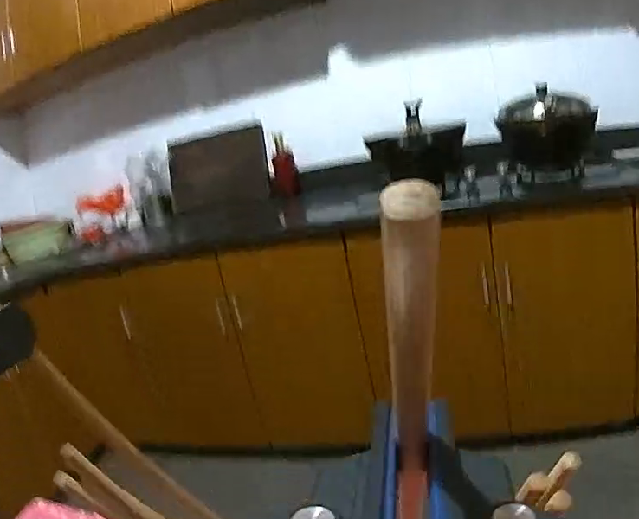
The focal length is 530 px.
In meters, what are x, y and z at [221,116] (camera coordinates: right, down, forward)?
(-0.395, -0.556, 2.010)

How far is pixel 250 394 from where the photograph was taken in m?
1.624

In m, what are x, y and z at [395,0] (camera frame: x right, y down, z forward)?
(0.236, -0.921, 1.716)

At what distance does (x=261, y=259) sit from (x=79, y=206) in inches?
45.05

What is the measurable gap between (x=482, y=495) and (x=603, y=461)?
1.482m

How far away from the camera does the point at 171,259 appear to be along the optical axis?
1560mm

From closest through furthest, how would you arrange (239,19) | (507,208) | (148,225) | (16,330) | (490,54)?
(16,330)
(507,208)
(490,54)
(239,19)
(148,225)

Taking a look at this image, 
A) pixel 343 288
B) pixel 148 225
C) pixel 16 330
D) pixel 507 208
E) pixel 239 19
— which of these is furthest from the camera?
pixel 148 225

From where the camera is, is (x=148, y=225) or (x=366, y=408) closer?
(x=366, y=408)

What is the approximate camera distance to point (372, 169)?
6.169 feet

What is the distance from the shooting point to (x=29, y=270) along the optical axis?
181.6 centimetres

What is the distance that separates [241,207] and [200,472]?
3.093 ft

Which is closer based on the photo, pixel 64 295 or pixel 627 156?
pixel 627 156

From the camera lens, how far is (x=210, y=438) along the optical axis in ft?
5.688

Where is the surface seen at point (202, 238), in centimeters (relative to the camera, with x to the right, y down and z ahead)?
(-35.1, -6.4, 156.4)

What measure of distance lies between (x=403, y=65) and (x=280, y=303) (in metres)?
0.935

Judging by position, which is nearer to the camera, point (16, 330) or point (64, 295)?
point (16, 330)

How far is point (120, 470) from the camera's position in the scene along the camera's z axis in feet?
5.826

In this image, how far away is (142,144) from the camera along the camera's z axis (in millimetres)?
2142

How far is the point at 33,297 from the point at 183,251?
668 mm

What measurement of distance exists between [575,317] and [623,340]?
161 mm

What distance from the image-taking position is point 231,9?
1.673 m

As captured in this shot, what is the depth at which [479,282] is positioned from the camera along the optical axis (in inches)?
52.04
